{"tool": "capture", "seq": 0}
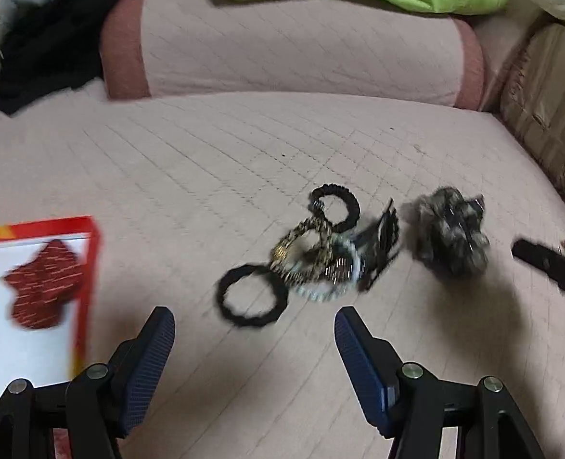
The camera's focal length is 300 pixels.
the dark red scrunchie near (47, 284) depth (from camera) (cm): 16.1
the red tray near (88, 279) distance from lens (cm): 19.9
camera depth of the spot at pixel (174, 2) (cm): 36.7
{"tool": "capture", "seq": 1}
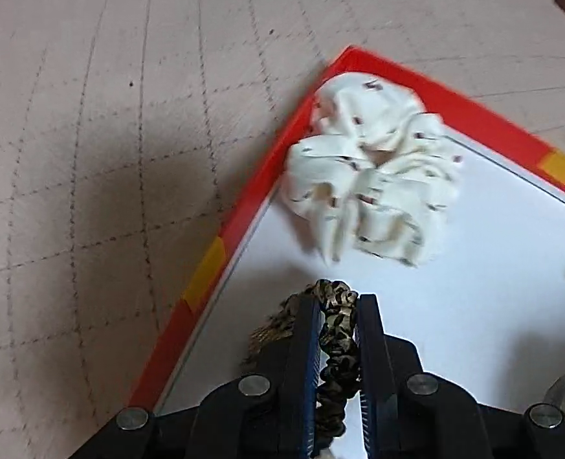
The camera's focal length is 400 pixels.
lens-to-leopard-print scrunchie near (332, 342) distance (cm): 11.5
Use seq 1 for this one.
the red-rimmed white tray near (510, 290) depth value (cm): 16.4
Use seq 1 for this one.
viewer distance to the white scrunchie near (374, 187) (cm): 12.5
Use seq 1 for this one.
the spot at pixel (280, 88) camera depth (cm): 20.3
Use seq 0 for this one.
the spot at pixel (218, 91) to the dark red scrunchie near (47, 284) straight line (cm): 41.5
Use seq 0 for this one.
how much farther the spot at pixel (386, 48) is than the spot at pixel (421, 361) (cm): 23.9
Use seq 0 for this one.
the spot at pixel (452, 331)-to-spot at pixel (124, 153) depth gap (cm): 10.0
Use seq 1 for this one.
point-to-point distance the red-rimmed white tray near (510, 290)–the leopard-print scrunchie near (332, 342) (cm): 10.4
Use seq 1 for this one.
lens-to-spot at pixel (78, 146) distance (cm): 17.7
